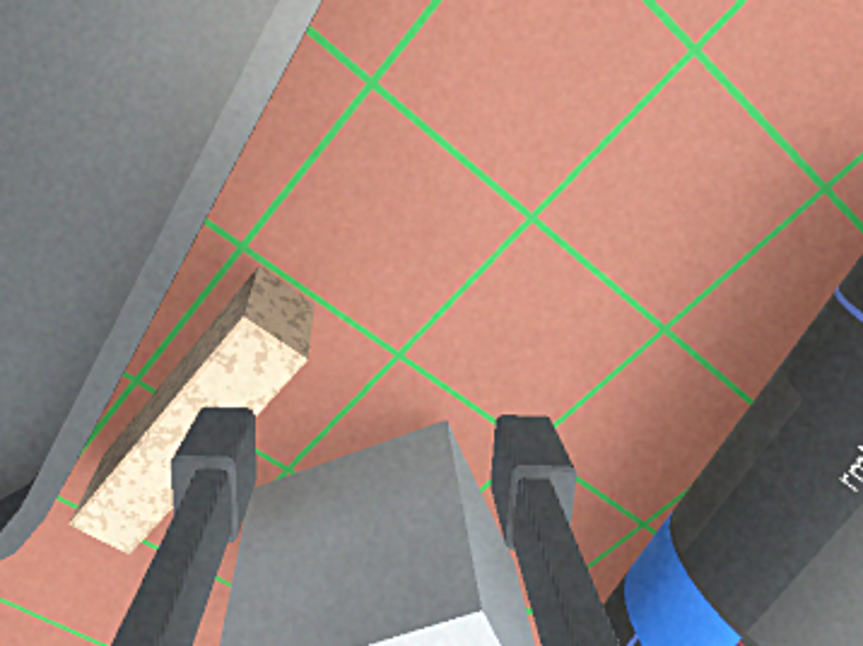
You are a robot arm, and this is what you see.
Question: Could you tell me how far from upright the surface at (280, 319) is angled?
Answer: 0°

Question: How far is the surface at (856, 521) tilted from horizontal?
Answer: 48°

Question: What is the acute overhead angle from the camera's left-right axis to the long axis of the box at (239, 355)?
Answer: 48°

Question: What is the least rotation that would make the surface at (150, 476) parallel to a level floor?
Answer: 0°

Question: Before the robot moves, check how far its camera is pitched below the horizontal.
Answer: 60°

